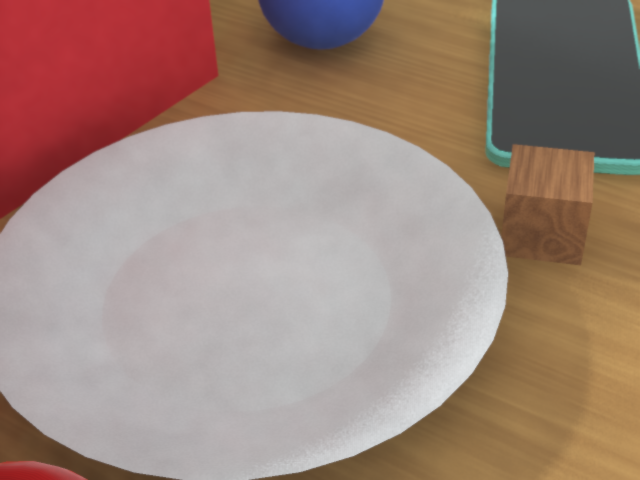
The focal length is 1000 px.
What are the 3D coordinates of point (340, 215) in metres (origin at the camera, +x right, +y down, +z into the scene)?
(0.008, -0.010, 0.415)

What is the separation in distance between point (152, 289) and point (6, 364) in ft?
0.225

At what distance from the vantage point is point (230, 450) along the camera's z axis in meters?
0.315

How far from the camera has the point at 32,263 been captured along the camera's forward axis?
1.255 feet

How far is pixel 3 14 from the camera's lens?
1.278ft

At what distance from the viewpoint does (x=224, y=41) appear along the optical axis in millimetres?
534

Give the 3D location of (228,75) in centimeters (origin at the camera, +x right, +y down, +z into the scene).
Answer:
(-4.6, -8.3, 50.9)

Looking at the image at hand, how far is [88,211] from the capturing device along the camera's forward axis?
0.408 m

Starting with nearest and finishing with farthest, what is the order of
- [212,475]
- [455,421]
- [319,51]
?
[212,475]
[455,421]
[319,51]

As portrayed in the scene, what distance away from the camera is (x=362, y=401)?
0.334 meters

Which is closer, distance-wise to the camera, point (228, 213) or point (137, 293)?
point (137, 293)

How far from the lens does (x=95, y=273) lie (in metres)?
0.392

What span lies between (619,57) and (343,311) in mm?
215

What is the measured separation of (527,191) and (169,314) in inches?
5.62

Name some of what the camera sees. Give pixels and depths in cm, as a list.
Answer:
- block [548,204]: 37.9 cm

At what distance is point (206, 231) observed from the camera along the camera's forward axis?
0.413 meters

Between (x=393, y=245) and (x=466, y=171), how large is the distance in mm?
66
